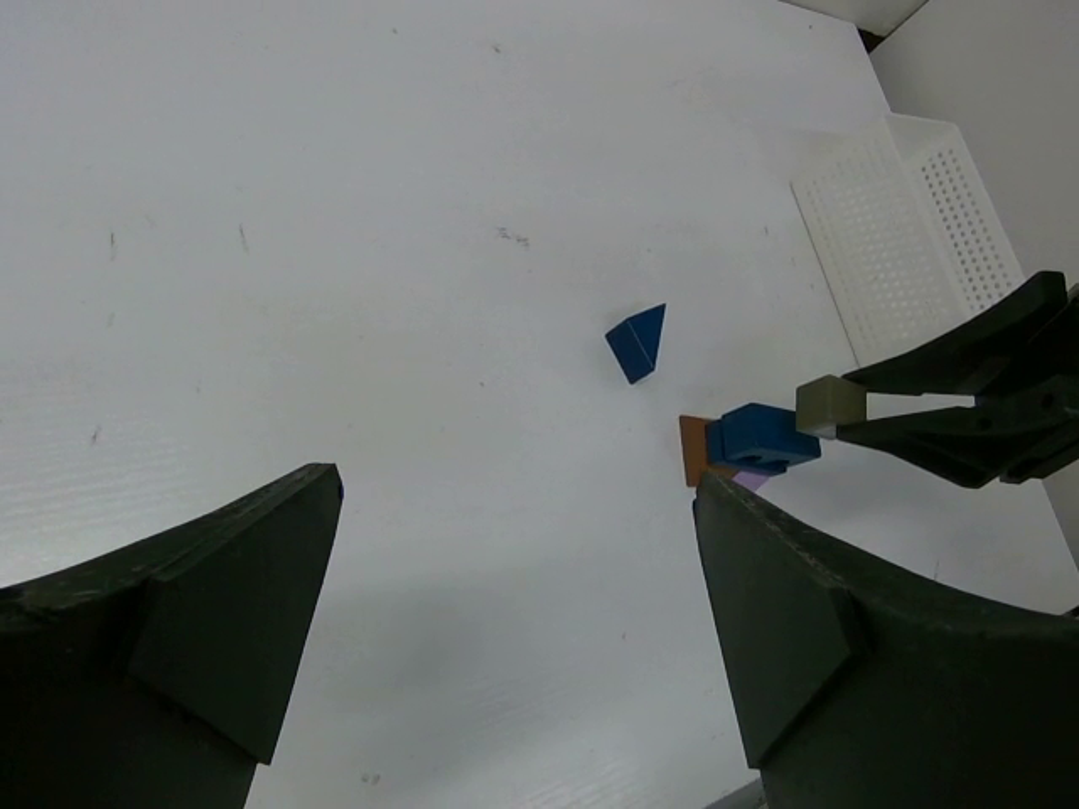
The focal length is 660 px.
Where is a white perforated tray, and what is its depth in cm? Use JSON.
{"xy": [912, 245], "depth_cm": 53.8}
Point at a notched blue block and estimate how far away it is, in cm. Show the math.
Position in the image: (634, 337)
Endpoints: (633, 316), (656, 362)
Size in pixels = √((656 - 633)² + (362 - 316)²) = 51 px
Actual size ≈ 3.5 cm
Depth = focal length × actual size / size in pixels = 660 × 3.5 / 51 = 45.3 cm
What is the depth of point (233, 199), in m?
0.378
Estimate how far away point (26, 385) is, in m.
0.305
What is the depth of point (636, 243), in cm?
51.4
